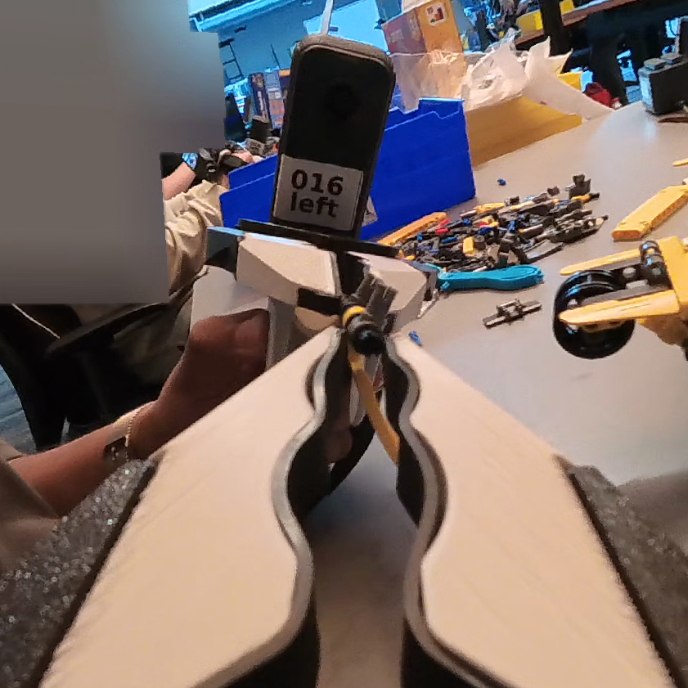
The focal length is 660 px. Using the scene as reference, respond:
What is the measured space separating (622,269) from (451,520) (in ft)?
0.69

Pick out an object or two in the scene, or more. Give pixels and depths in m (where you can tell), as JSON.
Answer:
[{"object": "thin yellow rod", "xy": [377, 420]}, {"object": "blue bin", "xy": [402, 160], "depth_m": 0.731}]

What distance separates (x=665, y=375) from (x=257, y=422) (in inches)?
10.57

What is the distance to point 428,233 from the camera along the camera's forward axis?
0.68 m

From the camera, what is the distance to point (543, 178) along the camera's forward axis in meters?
0.73

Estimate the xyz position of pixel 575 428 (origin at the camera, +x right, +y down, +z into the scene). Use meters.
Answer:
(0.108, 0.039, 0.299)

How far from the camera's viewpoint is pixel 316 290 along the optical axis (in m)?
0.18

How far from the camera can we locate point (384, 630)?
229mm

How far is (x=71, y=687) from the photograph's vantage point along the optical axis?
6.5cm

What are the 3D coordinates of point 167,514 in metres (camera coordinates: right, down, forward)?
(-0.023, 0.023, 0.086)

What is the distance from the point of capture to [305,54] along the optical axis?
289 mm

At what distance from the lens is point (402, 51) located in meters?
1.26

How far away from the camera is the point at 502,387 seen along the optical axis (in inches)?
14.07
